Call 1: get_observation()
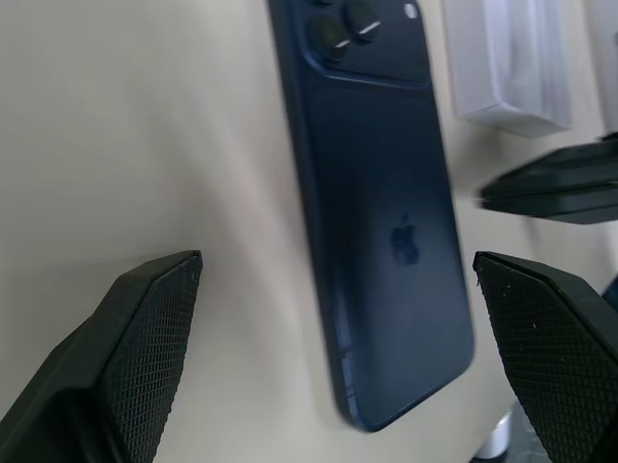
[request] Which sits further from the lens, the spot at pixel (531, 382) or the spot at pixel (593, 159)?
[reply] spot at pixel (593, 159)
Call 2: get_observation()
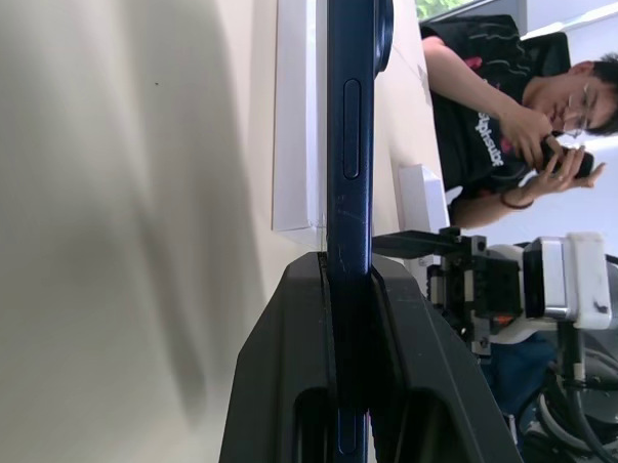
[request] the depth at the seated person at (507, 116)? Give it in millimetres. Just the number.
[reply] 888
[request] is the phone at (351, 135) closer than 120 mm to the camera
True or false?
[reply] True
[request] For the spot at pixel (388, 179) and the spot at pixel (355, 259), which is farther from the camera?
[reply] spot at pixel (388, 179)
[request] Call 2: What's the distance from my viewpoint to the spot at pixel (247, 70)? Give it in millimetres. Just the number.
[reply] 194
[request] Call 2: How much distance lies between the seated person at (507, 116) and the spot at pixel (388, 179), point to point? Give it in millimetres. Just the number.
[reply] 661
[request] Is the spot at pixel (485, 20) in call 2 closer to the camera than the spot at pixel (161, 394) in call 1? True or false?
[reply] False
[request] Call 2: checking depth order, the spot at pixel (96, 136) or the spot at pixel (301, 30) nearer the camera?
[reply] spot at pixel (96, 136)
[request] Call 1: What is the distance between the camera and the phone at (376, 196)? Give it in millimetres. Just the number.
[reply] 139
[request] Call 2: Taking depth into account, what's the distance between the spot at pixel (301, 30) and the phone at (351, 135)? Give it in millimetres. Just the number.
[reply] 173
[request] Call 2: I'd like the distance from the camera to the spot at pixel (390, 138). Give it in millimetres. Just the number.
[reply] 397
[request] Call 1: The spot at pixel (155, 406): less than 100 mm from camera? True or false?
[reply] True
